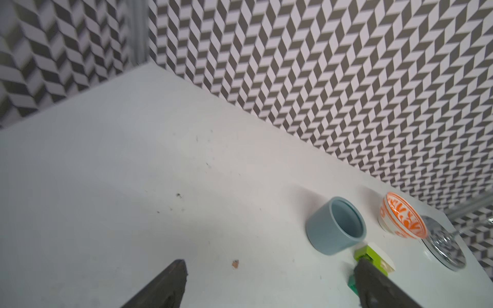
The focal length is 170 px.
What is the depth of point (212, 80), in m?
0.478
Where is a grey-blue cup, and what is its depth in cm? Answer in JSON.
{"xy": [336, 227], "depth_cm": 26.6}
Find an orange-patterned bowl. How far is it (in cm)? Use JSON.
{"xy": [408, 218], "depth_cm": 44.4}
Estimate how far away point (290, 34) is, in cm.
39.7
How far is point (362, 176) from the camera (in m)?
0.582
